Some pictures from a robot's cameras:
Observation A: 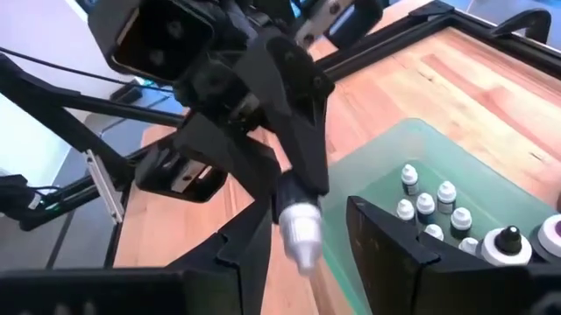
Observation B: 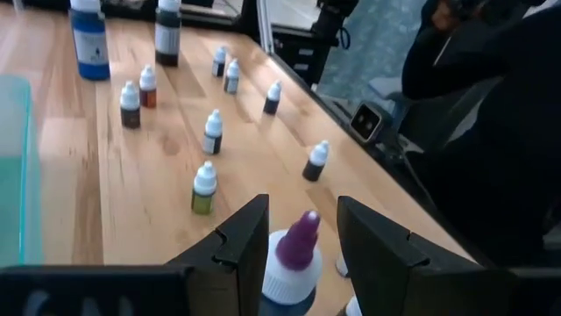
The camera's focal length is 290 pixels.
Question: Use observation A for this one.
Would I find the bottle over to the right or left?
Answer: Right.

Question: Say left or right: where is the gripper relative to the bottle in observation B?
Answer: Right.

